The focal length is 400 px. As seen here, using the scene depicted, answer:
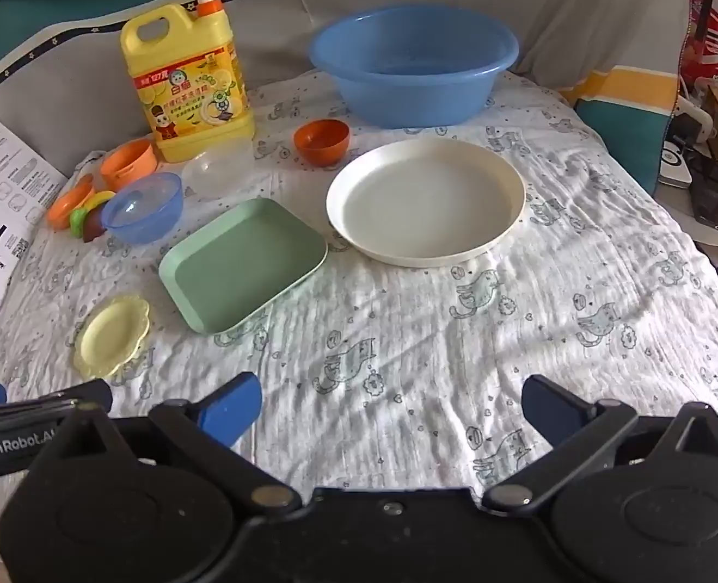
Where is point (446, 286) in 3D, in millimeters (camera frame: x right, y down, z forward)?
(68, -4, 310)

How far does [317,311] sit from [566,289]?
19.8cm

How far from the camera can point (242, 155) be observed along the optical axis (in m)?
0.437

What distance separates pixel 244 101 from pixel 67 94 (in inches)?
16.44

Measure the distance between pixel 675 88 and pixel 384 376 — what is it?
493 mm

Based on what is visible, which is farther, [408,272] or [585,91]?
[585,91]

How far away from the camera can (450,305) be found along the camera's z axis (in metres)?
0.299

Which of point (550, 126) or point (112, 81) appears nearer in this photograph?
point (550, 126)

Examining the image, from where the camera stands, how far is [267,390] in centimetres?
27.9

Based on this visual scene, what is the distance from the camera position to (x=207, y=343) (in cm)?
31.3

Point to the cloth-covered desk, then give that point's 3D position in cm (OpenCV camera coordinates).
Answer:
(566, 356), at (14.3, 4.6, 25.3)

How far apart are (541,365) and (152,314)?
1.082 feet

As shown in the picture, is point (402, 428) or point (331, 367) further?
point (331, 367)

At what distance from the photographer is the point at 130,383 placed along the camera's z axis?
11.59 inches

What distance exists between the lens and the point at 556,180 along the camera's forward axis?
0.379 m

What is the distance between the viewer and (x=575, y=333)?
26.1 cm

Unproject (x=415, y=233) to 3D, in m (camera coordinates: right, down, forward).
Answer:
(0.050, -0.052, 0.356)

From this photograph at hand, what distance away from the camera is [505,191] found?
36.8 cm
